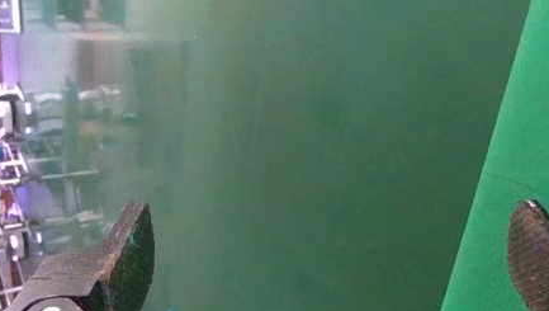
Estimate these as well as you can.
How far is the point at <478, 234> from where the picture was taken, in cm? A rough figure will do. Say it as you would aloud.
=> Thirty-nine centimetres.
What distance separates the point at <488, 198> from the camera, in cm? A rough figure will do. Say it as you would aloud.
=> Thirty-eight centimetres.
From where this photo was taken, how far away is the point at <486, 249>, in cm? A rough figure will do. Say it as you would aloud.
=> Thirty-eight centimetres.
Could you check which is nearer to the camera, the point at <479, 224> or the point at <543, 67>?
=> The point at <543, 67>.
What is the direct line distance between the point at <479, 224> and the point at <486, 249>, in cm? A rough figure will do. Say it as you would aloud.
=> Two centimetres.
the depth at the point at <498, 201>, in cm? A rough figure will do. Say it as you would aloud.
=> Thirty-seven centimetres.
What's the depth of the point at <536, 48> in this frame, in cm? A rough figure will do. Say it as you would aloud.
=> Thirty-three centimetres.
what's the real distance the point at <536, 48> to the point at <498, 201>
Give it in cm. A rough figure will do. Say it as you would aloud.
=> Ten centimetres.
